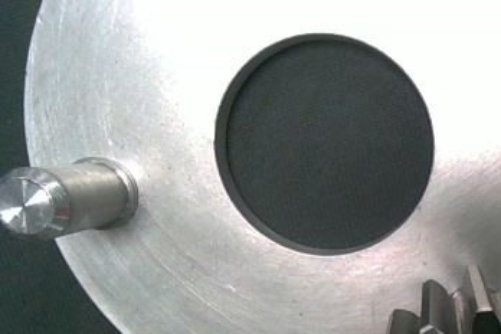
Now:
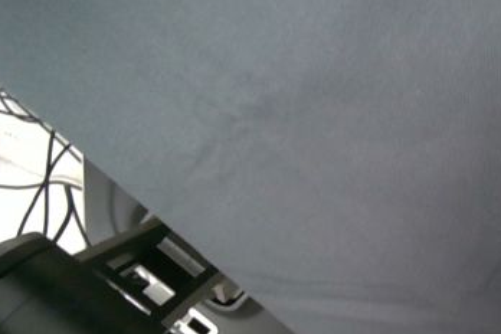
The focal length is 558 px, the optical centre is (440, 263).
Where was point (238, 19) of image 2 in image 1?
out of view
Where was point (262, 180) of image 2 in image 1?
out of view
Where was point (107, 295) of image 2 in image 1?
out of view
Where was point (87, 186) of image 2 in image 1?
out of view
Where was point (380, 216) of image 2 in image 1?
out of view
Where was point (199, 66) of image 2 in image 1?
out of view
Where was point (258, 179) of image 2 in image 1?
out of view
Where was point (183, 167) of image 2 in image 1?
out of view
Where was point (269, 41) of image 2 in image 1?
out of view
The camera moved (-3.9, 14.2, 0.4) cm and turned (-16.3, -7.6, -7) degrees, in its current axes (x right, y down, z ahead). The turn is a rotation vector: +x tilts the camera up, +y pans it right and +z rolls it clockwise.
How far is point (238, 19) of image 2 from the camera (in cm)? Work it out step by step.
Match in image 1: out of view, so can't triangulate
Estimated depth ≈ 19.5 cm
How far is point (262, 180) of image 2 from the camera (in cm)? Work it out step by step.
Match in image 1: out of view, so can't triangulate
Estimated depth ≈ 22.2 cm
